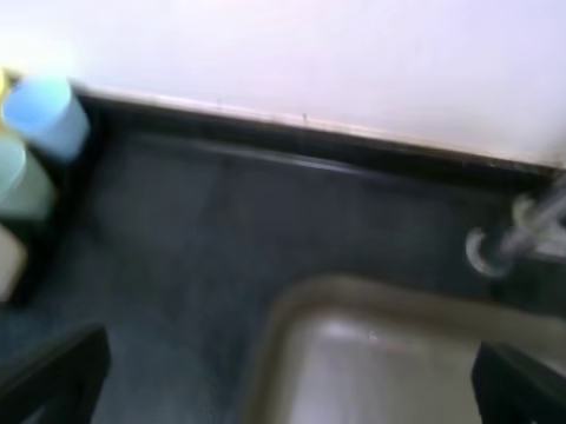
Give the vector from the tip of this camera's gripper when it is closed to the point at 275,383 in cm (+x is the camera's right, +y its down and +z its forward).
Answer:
(-0.9, 13.0, 27.3)

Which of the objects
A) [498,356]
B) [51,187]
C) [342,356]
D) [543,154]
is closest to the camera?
[498,356]

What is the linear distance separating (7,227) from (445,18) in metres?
0.47

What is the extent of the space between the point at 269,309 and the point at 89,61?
348mm

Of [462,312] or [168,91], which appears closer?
[462,312]

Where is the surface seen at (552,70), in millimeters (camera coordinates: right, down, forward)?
(227, -120, 320)

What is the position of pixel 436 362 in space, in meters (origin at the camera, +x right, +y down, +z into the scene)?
(0.151, 0.147, 0.372)

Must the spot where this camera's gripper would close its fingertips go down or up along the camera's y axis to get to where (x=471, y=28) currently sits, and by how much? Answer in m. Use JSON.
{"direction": "up", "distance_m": 0.183}

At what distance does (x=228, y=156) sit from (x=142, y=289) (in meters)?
0.19

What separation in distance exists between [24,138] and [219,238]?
24.2 cm

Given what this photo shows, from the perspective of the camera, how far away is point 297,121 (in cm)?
45.0

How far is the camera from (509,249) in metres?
0.38

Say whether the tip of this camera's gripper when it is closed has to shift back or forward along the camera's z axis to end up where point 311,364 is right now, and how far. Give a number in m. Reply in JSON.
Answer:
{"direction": "forward", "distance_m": 0.278}

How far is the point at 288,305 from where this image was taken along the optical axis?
0.40m

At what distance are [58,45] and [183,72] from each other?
146mm

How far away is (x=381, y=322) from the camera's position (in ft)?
1.28

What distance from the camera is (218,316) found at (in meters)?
0.40

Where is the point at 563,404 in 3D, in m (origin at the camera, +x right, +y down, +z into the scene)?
(0.049, 0.034, 0.066)

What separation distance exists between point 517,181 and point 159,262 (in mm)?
411

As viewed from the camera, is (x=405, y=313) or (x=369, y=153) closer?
(x=405, y=313)

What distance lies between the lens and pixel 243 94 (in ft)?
1.43

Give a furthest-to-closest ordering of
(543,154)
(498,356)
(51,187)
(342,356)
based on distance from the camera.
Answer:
(51,187)
(543,154)
(342,356)
(498,356)

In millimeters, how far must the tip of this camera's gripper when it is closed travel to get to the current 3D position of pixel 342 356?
305

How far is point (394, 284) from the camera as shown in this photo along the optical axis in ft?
1.33

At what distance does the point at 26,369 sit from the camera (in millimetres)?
74

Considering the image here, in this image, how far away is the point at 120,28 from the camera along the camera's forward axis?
1.286 feet

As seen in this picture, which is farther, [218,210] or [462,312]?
[218,210]
